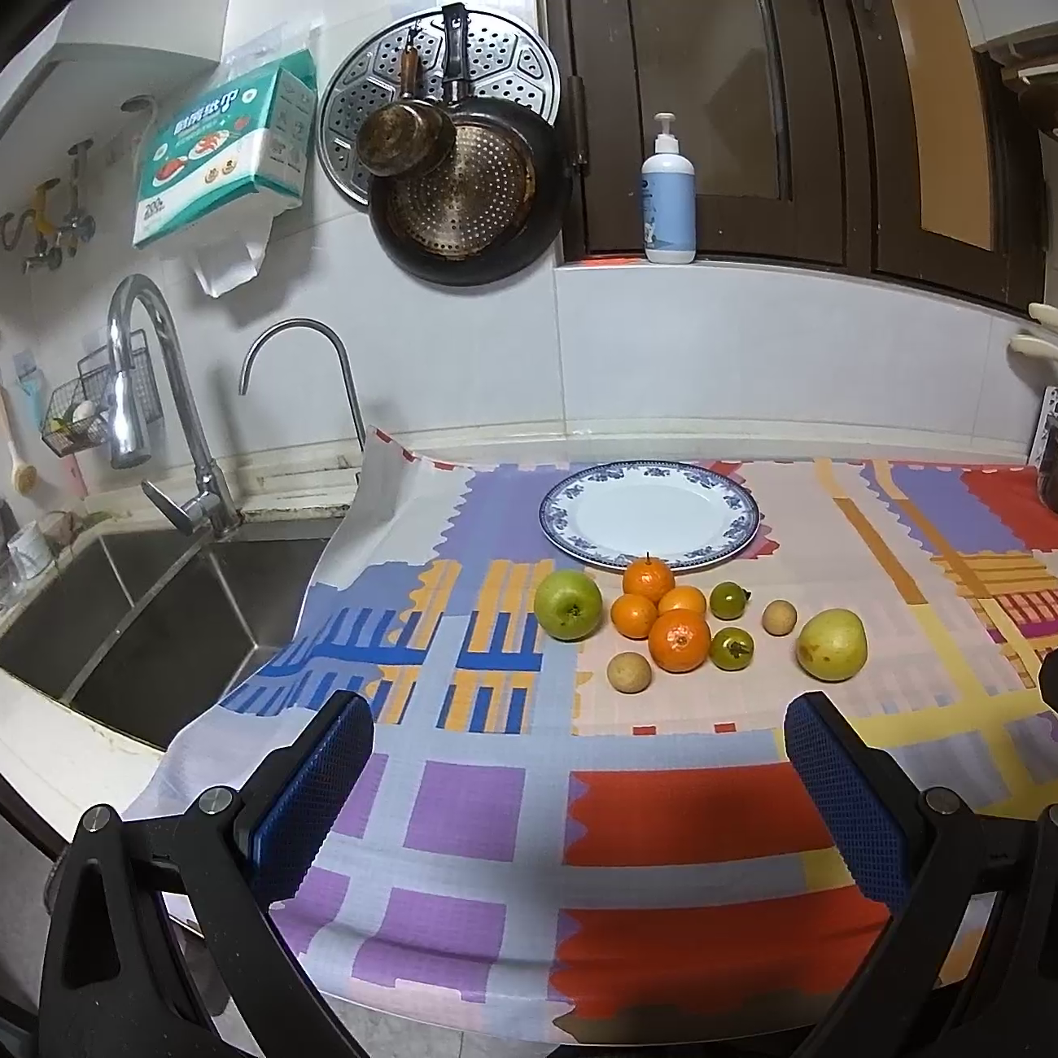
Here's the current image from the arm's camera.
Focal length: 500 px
Does the large green apple at x=568, y=601 stretch wider than 60 mm?
Nope

For my depth test, please say which of the patterned cloth and the plate at x=609, y=516 is the farther object.
plate

Which of the large green apple at x=568, y=601 and the yellow-green fruit at x=830, y=644 is at the front, depth-wise?
yellow-green fruit

